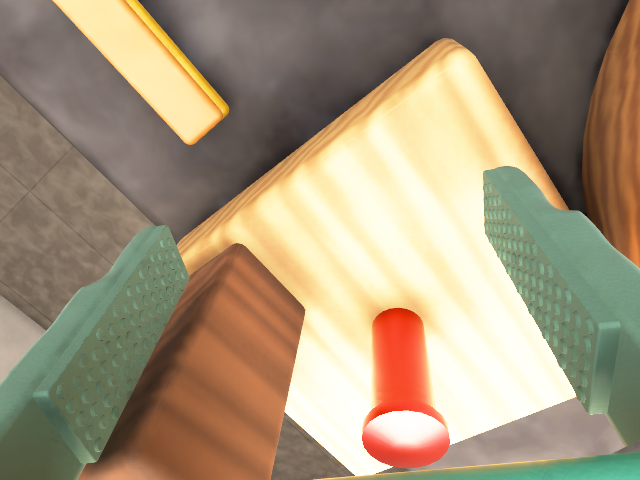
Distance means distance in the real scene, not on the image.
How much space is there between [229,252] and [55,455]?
94mm

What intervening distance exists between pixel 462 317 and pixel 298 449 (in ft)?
5.375

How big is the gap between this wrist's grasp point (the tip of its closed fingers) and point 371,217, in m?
0.029

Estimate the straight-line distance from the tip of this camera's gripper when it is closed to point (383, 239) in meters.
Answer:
0.035

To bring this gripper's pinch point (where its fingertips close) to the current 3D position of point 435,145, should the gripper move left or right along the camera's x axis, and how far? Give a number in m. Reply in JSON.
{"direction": "right", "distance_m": 0.038}

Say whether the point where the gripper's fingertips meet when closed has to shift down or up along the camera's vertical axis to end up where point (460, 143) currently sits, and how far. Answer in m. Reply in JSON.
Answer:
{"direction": "up", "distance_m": 0.028}

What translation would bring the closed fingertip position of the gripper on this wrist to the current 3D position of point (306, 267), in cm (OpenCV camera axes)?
(-0.7, 1.5, 3.6)

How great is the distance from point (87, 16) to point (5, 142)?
4.060ft

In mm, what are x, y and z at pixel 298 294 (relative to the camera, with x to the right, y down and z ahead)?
(-9, 23, 189)

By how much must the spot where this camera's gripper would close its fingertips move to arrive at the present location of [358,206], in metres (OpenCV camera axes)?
(0.013, -0.008, 0.021)

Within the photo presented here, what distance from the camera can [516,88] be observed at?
0.183 meters

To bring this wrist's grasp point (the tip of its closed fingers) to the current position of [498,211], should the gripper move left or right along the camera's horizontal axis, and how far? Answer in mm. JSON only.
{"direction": "right", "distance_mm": 46}

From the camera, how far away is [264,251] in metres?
0.181

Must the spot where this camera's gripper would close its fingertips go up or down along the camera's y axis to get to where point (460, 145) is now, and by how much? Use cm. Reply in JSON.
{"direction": "up", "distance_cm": 2.8}

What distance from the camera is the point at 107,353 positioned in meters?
0.106

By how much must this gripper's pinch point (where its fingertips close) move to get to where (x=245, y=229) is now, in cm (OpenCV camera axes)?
(-3.1, 0.0, 3.0)

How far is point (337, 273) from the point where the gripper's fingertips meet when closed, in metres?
0.041

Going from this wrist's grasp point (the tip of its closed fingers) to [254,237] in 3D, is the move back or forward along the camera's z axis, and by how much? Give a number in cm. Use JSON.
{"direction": "forward", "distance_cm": 3.2}

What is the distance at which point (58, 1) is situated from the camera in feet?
0.559

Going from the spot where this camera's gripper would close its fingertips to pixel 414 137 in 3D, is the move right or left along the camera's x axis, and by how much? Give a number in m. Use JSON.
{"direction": "right", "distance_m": 0.030}
